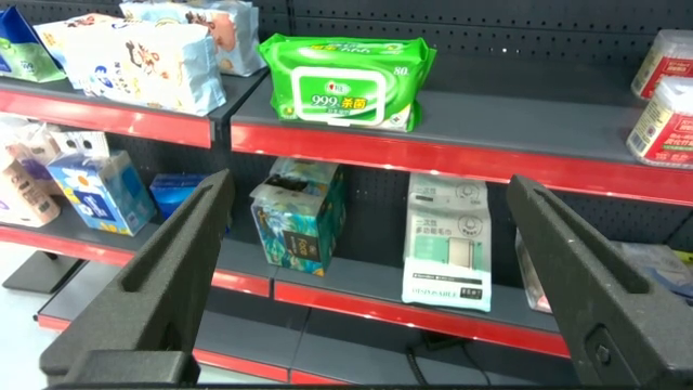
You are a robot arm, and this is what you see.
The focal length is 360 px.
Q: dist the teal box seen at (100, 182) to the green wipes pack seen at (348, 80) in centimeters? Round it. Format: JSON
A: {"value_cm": 58}
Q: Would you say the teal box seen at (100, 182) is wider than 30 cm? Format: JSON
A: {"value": false}
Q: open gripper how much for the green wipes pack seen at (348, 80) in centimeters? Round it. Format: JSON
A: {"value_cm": 11}
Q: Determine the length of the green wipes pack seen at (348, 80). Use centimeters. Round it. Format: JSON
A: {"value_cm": 18}
